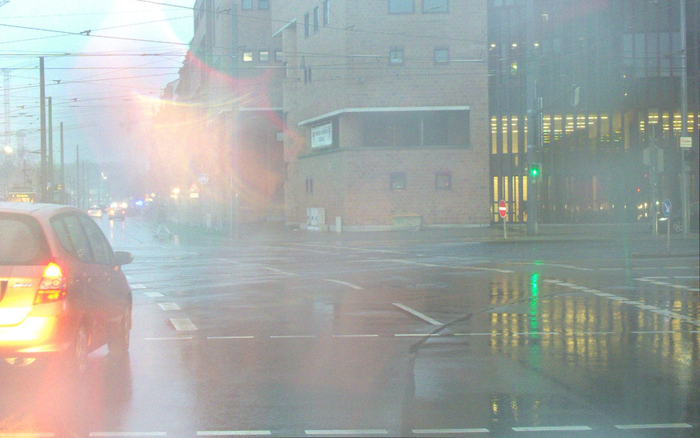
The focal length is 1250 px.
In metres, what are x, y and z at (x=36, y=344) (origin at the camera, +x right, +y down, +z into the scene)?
(-2.34, 0.97, 9.40)

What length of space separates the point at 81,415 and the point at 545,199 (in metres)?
50.2

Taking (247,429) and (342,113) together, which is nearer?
(247,429)

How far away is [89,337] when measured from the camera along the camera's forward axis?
378 inches

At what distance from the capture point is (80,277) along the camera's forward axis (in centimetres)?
968

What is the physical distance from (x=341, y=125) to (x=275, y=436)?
6294cm

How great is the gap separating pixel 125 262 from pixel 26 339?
3.04 feet

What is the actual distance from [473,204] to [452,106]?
5324 mm

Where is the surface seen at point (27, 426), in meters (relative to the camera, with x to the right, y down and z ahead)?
(-2.40, 1.57, 9.34)

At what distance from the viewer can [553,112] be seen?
191 ft

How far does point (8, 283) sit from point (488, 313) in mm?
58056

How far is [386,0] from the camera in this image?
66.6 meters

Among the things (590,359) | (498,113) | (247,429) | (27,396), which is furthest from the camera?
(498,113)

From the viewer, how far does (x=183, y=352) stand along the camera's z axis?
9568 mm

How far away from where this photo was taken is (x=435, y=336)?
1414 cm

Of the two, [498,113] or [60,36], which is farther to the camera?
[498,113]

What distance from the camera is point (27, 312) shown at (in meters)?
9.40

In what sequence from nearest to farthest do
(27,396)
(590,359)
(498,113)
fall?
(27,396) < (590,359) < (498,113)

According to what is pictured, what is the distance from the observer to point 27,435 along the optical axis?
938cm

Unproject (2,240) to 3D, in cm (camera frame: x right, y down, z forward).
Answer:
(-260, 19, 941)

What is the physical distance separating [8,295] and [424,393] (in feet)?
10.8

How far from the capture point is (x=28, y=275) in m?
9.43
